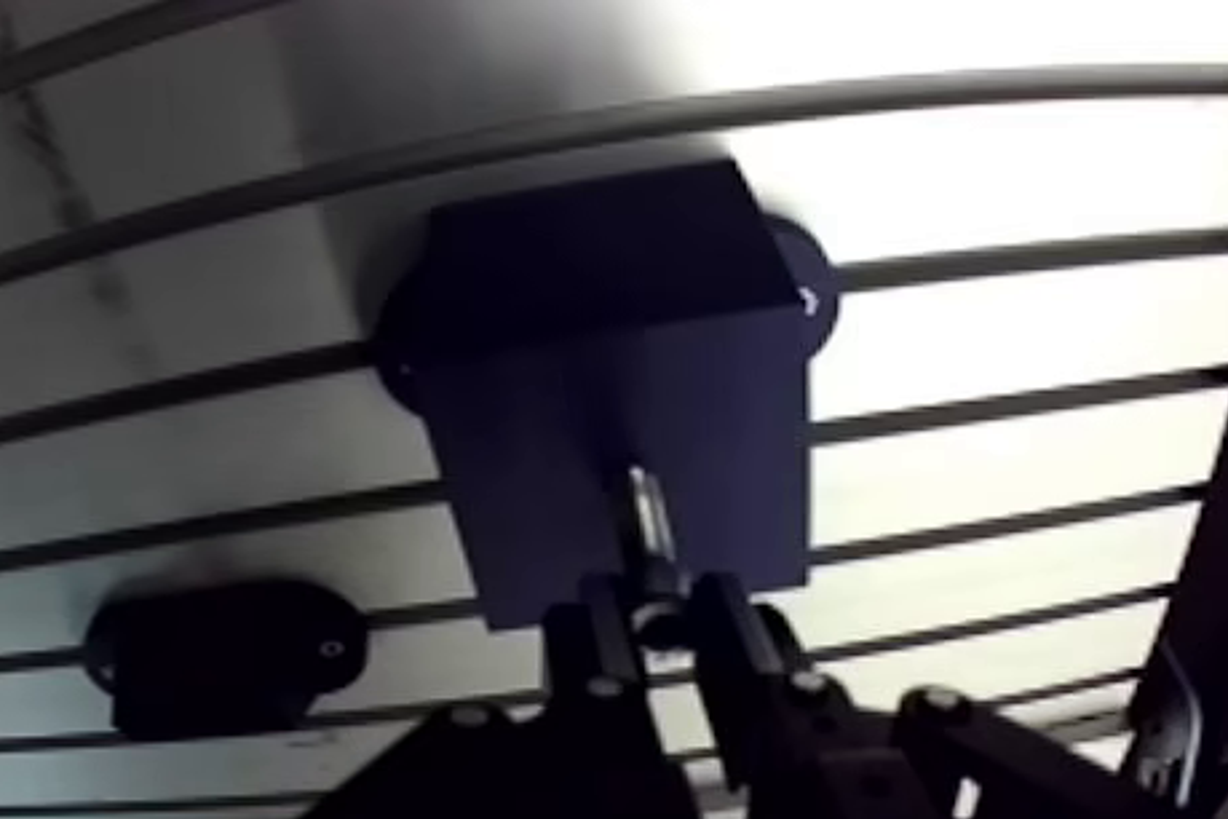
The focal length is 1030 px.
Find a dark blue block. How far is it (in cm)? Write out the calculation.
Location: (595, 322)
Endpoints: (422, 423), (808, 365)
Apparent span = sqrt((808 - 422)**2 + (423 - 365)**2) = 390 px
True span ~ 7.4 cm
Distance from the camera = focal length * true span / apparent span = 1030 * 7.4 / 390 = 19.5 cm
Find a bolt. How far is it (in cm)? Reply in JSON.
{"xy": [643, 515], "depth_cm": 19.1}
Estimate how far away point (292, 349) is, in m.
0.267
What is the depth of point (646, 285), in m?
0.193
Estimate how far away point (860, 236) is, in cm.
24.0
